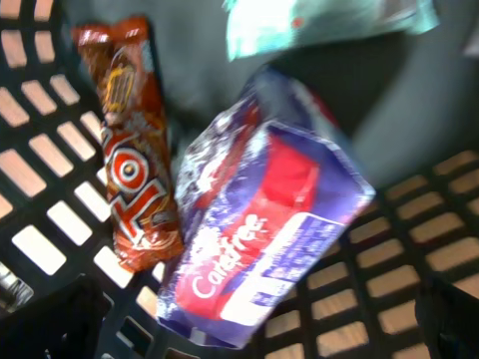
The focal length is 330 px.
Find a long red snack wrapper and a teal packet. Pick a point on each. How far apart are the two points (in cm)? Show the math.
Long red snack wrapper: pixel (113, 46), depth ≈ 21.5 cm
Teal packet: pixel (272, 25), depth ≈ 18.7 cm
Difference across the image ≈ 10.5 cm
Depth difference = 21.5 − 18.7 = 2.8 cm
Straight-line distance = √(difference across the image² + depth difference²) = √(10.5² + 2.8²) = 10.9 cm
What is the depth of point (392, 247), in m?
0.20
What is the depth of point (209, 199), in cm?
14.5
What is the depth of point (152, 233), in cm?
17.9
